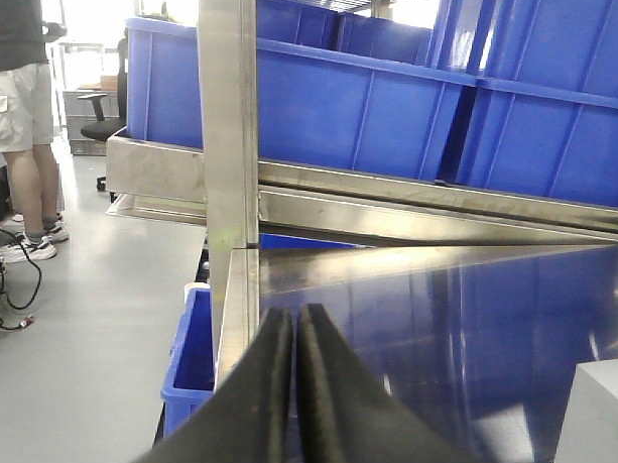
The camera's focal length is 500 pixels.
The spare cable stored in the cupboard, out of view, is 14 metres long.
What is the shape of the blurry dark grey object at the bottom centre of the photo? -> A wedge tapering towards the top
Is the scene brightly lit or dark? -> Brightly lit
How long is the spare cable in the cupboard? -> 14 metres
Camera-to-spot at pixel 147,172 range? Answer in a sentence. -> It's about 63.3 cm away.
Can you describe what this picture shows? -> A shiny metal work surface with a metal frame and blue panels or bins behind it, with a person's legs and part of a black chair visible at the left.
